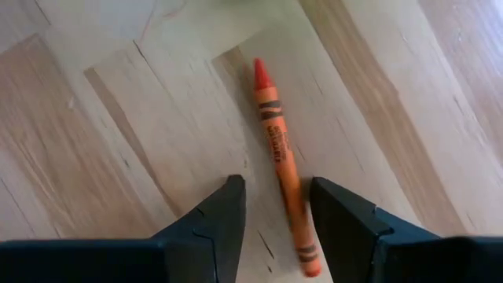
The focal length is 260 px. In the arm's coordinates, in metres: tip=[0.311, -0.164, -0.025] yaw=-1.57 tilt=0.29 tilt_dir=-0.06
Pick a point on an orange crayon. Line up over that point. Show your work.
Orange crayon: pixel (279, 149)
Spot straight below the gripper: (281, 184)
Gap right in the image ~ -0.003 m
Gap up in the image ~ 0.017 m
Image right, in the arm's axes = (cos(yaw), sin(yaw)) = (cos(-1.57), sin(-1.57)) = (0.001, -1.000)
Image up, in the arm's axes = (-sin(yaw), cos(yaw)) = (1.000, 0.001)
Move = gap right * image right + gap up * image up = -0.003 * (0.001, -1.000) + 0.017 * (1.000, 0.001) = (0.017, 0.003) m
Goal = tip + move = (0.311, -0.164) + (0.017, 0.003) = (0.328, -0.161) m
Distance to move = sqrt(0.017**2 + 0.003**2) = 0.017 m
Lined up before the move (within 0.02 m)? 0.017 < 0.02, so yes
